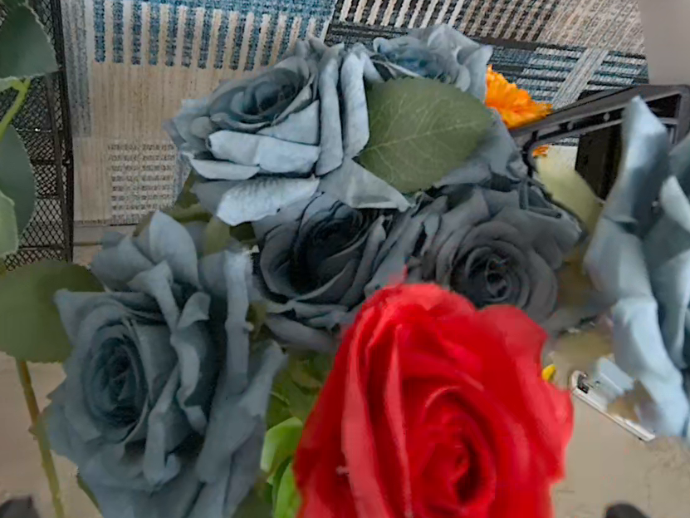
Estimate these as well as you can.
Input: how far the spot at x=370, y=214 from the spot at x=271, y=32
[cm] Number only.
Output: 38.3
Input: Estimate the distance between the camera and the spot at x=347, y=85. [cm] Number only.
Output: 16.7
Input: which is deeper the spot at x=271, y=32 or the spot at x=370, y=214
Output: spot at x=271, y=32
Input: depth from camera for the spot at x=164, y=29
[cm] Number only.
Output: 46.5
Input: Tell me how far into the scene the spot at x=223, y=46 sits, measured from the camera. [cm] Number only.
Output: 49.7
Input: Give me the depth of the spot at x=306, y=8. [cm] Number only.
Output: 49.4
